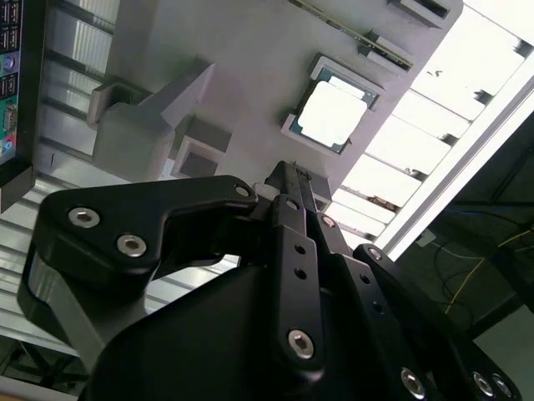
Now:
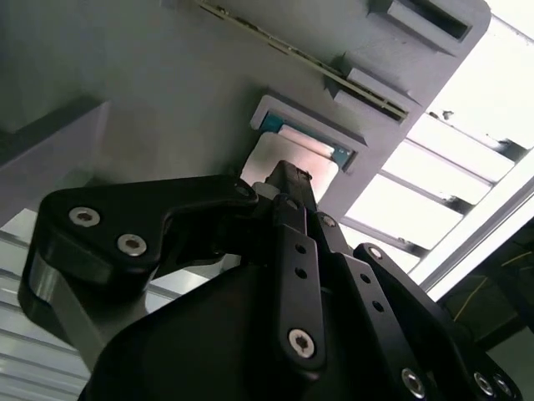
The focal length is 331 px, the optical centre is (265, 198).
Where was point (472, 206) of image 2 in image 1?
[457, 139]
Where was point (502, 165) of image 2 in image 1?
[476, 108]
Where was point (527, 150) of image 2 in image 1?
[493, 96]
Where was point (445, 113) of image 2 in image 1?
[437, 72]
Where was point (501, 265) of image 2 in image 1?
[498, 245]
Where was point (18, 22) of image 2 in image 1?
[165, 10]
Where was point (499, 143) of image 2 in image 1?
[474, 93]
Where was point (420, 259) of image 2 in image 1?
[421, 182]
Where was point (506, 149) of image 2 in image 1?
[480, 97]
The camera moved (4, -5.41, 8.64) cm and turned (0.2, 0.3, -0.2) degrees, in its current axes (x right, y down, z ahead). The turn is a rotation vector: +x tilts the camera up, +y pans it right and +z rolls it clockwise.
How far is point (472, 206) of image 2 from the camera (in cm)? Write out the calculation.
Match in image 1: (457, 139)
Lens distortion: small
Without the rotation = (457, 139) rotated by (-0.2, -0.3, 0.2) degrees = (455, 141)
Parallax in y = 141 - 206 = -65 px
Pixels from centre = 141 - 198 = -57 px
Depth = (focal length × move down - pixels from centre × move ahead) / parallax = (331 × (-5.41) - (-57) × 8.64) / (-65) = (-1790.71 - (-492.48)) / (-65) = -1298.23 / (-65) = 20.0 cm
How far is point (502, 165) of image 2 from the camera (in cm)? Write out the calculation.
Match in image 1: (476, 108)
Lens distortion: small
Without the rotation = (476, 108) rotated by (-0.2, -0.3, 0.2) degrees = (474, 110)
Parallax in y = 110 - 165 = -55 px
Pixels from centre = 110 - 198 = -88 px
Depth = (focal length × move down - pixels from centre × move ahead) / parallax = (331 × (-5.41) - (-88) × 8.64) / (-55) = (-1790.71 - (-760.32)) / (-55) = -1030.39 / (-55) = 18.7 cm
